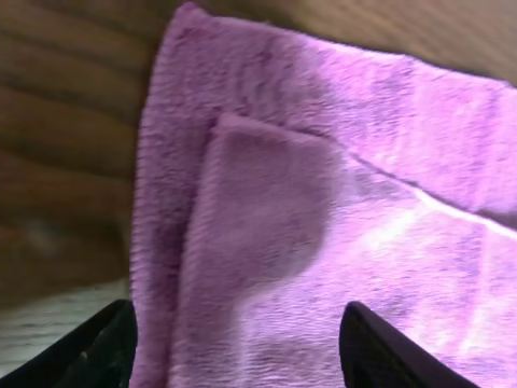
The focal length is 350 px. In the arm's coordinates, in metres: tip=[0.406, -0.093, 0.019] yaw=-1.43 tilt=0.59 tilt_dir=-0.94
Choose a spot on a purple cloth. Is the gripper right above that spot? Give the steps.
Purple cloth: pixel (401, 146)
Going straight down, the gripper lands at: (200, 289)
Gap right in the image ≈ 0.096 m
Gap up in the image ≈ 0.045 m
Image right, in the arm's axes = (cos(yaw), sin(yaw)) = (cos(-1.43), sin(-1.43)) = (0.140, -0.990)
Image up, in the arm's axes = (-sin(yaw), cos(yaw)) = (0.990, 0.140)
Move = gap right · image right + gap up · image up = 0.096 · (0.140, -0.990) + 0.045 · (0.990, 0.140) = (0.058, -0.089) m
Target = tip + move = (0.406, -0.093) + (0.058, -0.089) = (0.464, -0.182) m
Distance to move = √(0.058² + (-0.089)²) = 0.106 m
Lined up (within 0.02 m)? 0.106 ≥ 0.02, so no
